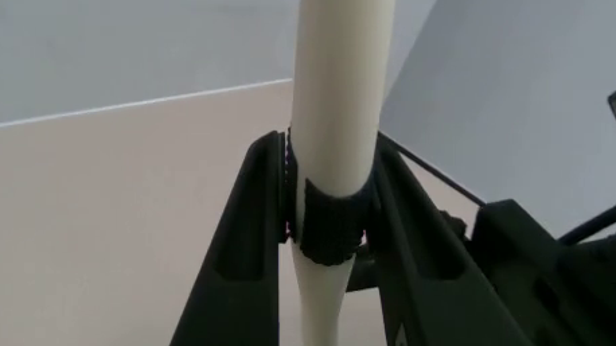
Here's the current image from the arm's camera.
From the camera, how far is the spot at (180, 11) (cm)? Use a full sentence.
The spot at (180, 11) lies at roughly 59.4 cm from the camera.
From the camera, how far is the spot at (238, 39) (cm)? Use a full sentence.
The spot at (238, 39) lies at roughly 63.8 cm from the camera.
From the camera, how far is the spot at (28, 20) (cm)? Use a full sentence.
The spot at (28, 20) lies at roughly 45.4 cm from the camera.
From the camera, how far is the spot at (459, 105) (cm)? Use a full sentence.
The spot at (459, 105) lies at roughly 95.2 cm from the camera.
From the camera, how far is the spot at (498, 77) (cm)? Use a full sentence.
The spot at (498, 77) lies at roughly 91.0 cm from the camera.
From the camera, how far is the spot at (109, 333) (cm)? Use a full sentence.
The spot at (109, 333) lies at roughly 34.1 cm from the camera.
